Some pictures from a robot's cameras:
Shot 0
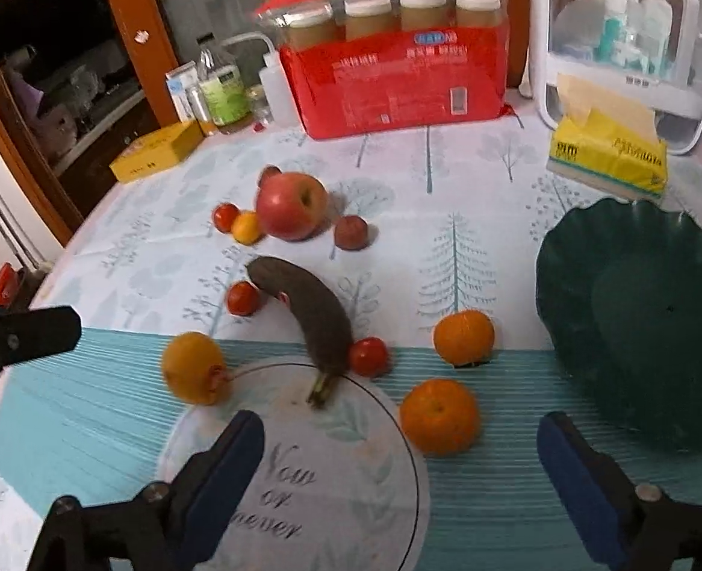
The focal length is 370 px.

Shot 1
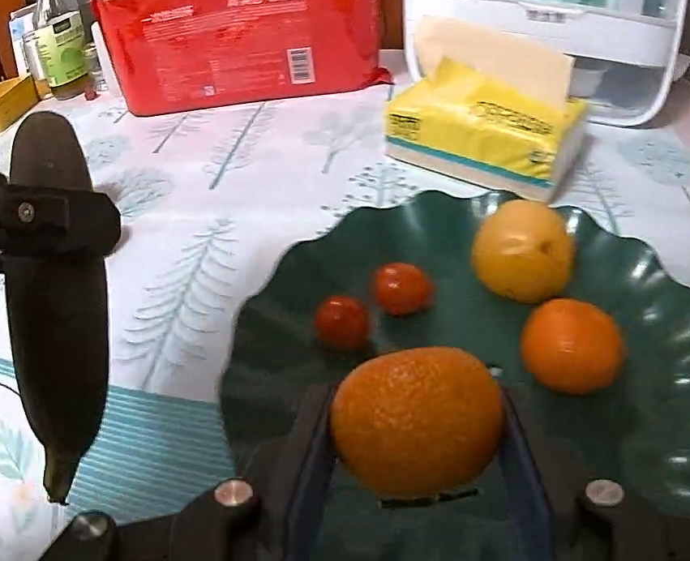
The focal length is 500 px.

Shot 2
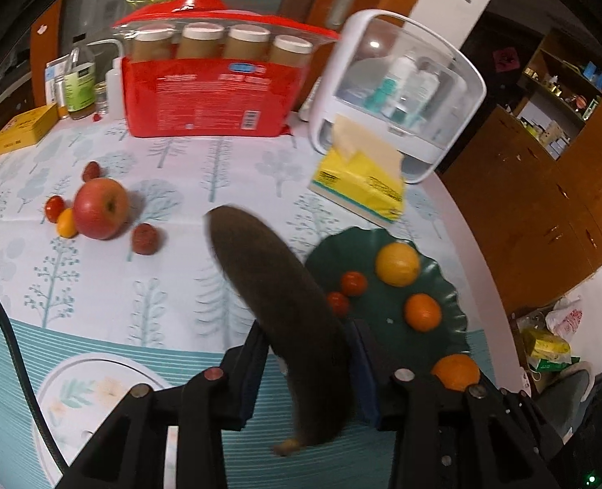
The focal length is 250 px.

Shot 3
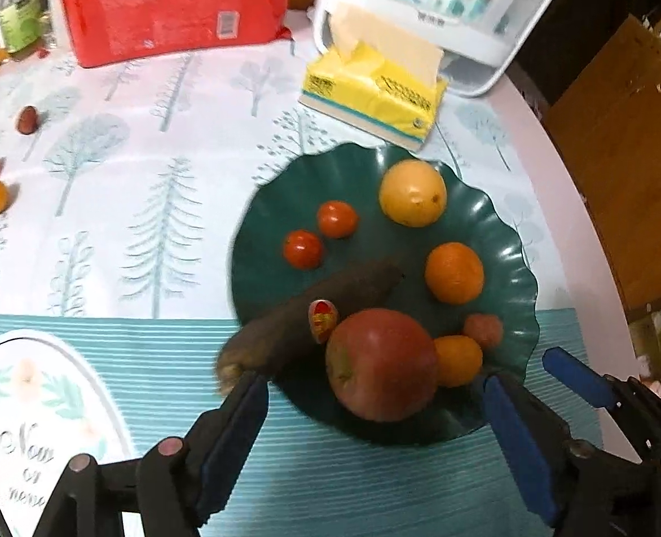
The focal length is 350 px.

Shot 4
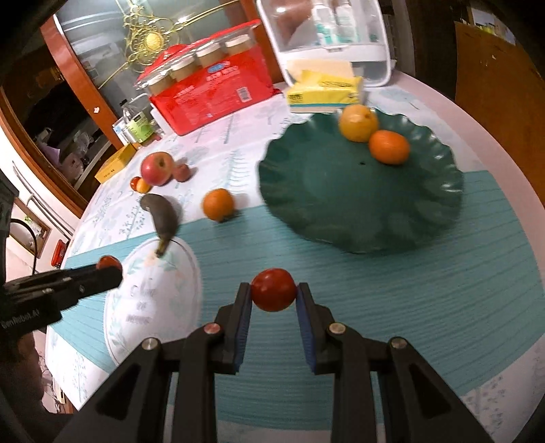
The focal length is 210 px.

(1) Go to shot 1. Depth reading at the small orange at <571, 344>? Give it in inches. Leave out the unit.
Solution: 7.6
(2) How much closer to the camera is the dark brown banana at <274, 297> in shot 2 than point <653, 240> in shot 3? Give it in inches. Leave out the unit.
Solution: 38.5
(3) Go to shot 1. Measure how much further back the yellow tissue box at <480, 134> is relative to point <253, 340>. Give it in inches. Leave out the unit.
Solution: 3.3
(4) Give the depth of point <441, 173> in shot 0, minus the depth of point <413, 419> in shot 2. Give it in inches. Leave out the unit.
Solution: 13.4
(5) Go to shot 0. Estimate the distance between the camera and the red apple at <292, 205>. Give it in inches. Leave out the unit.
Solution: 12.9
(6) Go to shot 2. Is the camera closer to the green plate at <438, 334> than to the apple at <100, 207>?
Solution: No.
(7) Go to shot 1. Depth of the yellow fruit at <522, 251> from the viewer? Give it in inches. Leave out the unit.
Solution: 9.2
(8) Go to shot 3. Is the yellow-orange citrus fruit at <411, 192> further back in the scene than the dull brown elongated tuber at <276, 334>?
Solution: Yes.
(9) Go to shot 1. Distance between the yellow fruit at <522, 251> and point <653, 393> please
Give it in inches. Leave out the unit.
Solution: 3.8
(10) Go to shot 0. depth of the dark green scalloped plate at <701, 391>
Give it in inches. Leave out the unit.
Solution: 6.4
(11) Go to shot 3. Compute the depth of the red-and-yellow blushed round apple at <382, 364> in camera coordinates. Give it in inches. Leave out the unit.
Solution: 6.6
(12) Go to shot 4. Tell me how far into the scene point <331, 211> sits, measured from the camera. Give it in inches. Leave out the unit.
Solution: 7.9
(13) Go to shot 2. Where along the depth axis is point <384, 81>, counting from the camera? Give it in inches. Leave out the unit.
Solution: 15.5
